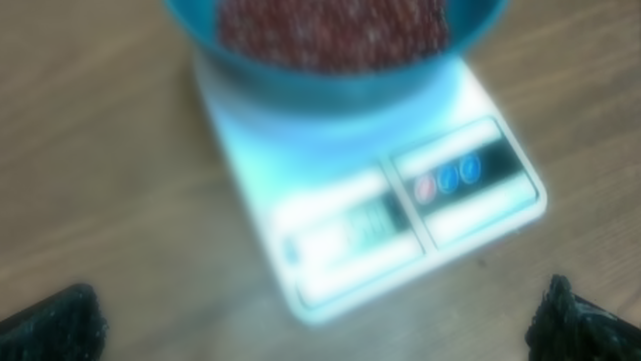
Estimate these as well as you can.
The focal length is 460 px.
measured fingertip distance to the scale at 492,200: 18 cm
